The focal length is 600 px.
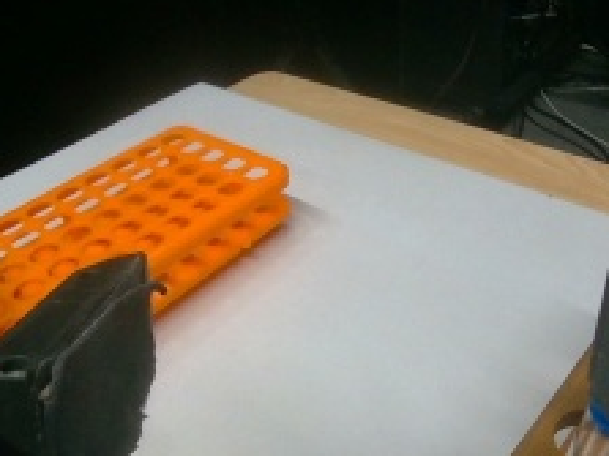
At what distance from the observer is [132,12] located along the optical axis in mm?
1300

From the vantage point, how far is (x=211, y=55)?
5.061 feet

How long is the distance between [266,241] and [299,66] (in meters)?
1.362

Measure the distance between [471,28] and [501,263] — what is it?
1.314m

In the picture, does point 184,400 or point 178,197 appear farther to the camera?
point 178,197

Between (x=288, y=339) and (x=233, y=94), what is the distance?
0.358 m

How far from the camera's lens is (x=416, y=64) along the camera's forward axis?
5.267 ft

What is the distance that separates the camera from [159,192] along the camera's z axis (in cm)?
39.5

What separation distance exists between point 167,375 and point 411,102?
1.459 metres

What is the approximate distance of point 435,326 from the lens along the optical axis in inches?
13.36

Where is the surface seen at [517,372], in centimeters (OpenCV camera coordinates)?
(11.2, 7.6, 30.6)

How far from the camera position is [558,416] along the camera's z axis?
18.8cm

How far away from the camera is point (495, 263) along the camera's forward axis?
1.235 ft

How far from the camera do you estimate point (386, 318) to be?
34.9cm

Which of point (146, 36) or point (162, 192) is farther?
point (146, 36)

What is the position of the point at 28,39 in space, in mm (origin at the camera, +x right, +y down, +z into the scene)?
(-512, -348, 1123)

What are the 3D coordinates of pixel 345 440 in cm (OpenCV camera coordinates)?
(2.0, 10.5, 28.6)

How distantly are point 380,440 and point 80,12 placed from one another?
1.157 meters

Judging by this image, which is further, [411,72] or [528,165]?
[411,72]

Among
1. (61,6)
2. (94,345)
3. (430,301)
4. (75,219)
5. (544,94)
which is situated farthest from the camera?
(544,94)

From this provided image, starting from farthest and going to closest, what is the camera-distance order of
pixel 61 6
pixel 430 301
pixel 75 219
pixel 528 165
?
1. pixel 61 6
2. pixel 528 165
3. pixel 75 219
4. pixel 430 301

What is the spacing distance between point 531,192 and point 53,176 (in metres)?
0.398

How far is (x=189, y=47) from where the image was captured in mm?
1471
